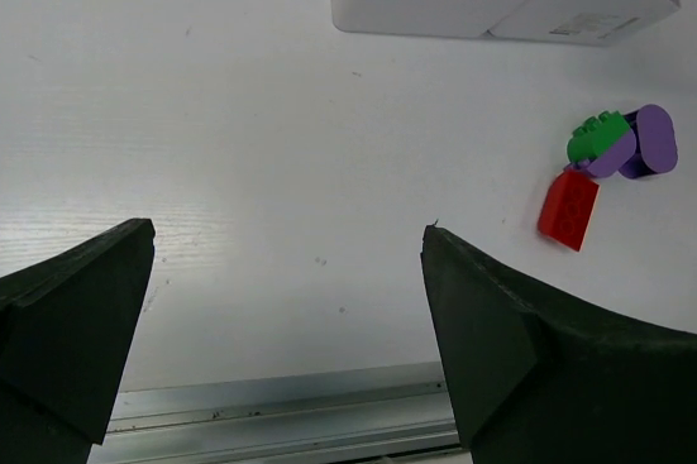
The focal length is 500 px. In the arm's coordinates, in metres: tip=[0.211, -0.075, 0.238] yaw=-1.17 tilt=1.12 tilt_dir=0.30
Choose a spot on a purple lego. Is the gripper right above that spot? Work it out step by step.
Purple lego: at (654, 156)
Spot straight below the gripper: (233, 268)
Gap right in the image ≈ 0.360 m
Gap up in the image ≈ 0.101 m
Image right, in the arm's axes = (cos(yaw), sin(yaw)) = (cos(-1.17), sin(-1.17)) = (0.390, -0.921)
Image up, in the arm's axes = (-sin(yaw), cos(yaw)) = (0.921, 0.390)
Move = gap right × image right + gap up × image up = 0.360 × (0.390, -0.921) + 0.101 × (0.921, 0.390) = (0.233, -0.292) m
New position = tip + move = (0.211, -0.075) + (0.233, -0.292) = (0.444, -0.367) m
Distance to move = √(0.233² + (-0.292)²) = 0.374 m
Lined up (within 0.02 m)? 0.374 ≥ 0.02, so no
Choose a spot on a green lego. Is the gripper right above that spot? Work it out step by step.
Green lego: at (592, 139)
Spot straight below the gripper: (233, 268)
Gap right in the image ≈ 0.299 m
Gap up in the image ≈ 0.112 m
Image right, in the arm's axes = (cos(yaw), sin(yaw)) = (cos(-1.17), sin(-1.17)) = (0.390, -0.921)
Image up, in the arm's axes = (-sin(yaw), cos(yaw)) = (0.921, 0.390)
Move = gap right × image right + gap up × image up = 0.299 × (0.390, -0.921) + 0.112 × (0.921, 0.390) = (0.220, -0.232) m
New position = tip + move = (0.211, -0.075) + (0.220, -0.232) = (0.431, -0.307) m
Distance to move = √(0.220² + (-0.232)²) = 0.320 m
Lined up (within 0.02 m)? 0.320 ≥ 0.02, so no
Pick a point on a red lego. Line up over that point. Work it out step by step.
Red lego: at (573, 192)
Spot straight below the gripper: (233, 268)
Gap right in the image ≈ 0.283 m
Gap up in the image ≈ 0.067 m
Image right, in the arm's axes = (cos(yaw), sin(yaw)) = (cos(-1.17), sin(-1.17)) = (0.390, -0.921)
Image up, in the arm's axes = (-sin(yaw), cos(yaw)) = (0.921, 0.390)
Move = gap right × image right + gap up × image up = 0.283 × (0.390, -0.921) + 0.067 × (0.921, 0.390) = (0.172, -0.235) m
New position = tip + move = (0.211, -0.075) + (0.172, -0.235) = (0.383, -0.310) m
Distance to move = √(0.172² + (-0.235)²) = 0.291 m
Lined up already (within 0.02 m)? 0.291 ≥ 0.02, so no
